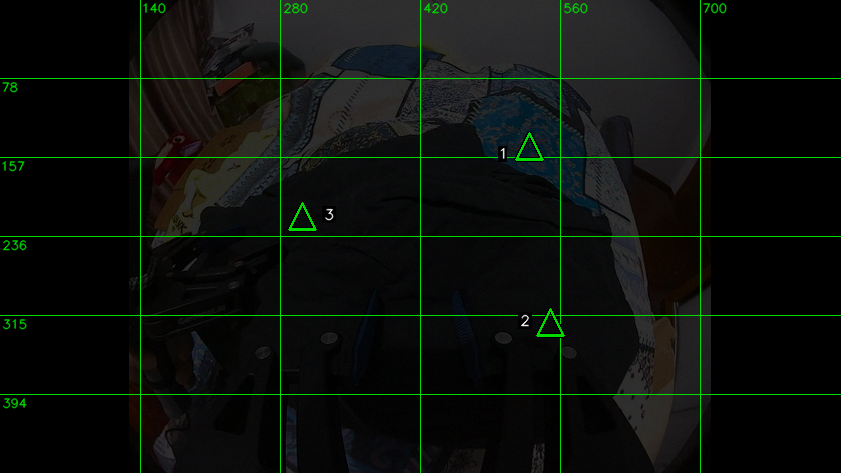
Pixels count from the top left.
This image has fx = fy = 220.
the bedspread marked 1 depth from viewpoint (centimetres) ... 29.3
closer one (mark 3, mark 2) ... mark 2
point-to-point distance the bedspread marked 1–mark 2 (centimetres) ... 29.2
